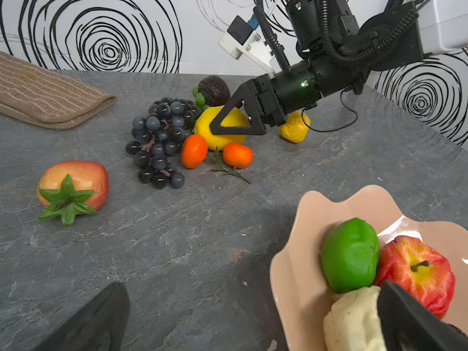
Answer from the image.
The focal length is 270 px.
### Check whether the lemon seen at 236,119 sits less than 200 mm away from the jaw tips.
No.

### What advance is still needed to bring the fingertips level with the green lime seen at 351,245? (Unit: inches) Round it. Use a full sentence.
Projected onto the approach axis, the distance from the fingertips to the green lime seen at 351,245 comes to 5 in.

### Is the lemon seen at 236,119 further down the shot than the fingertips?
No.

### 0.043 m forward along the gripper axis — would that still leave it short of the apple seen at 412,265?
Yes.

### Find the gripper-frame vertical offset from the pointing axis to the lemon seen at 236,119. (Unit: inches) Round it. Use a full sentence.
The gripper's vertical error to the lemon seen at 236,119, expressed in its own frame, is 2 in down.

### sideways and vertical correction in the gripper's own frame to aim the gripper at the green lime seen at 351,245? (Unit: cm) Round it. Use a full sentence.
The alignment correction needed for the green lime seen at 351,245 in gripper coordinates is 9 cm right and 10 cm down.

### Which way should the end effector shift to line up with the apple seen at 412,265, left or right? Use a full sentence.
In the photo, the apple seen at 412,265 is found to the right of the gripper.

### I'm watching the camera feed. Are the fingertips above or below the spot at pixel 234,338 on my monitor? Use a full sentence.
The fingertips appear above the spot at pixel 234,338 in the picture.

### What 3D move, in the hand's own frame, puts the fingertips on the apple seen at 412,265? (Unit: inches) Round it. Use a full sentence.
The TCP reaches the apple seen at 412,265 after a tool-frame translation of 6 in right, 4 in down and 4 in forward.

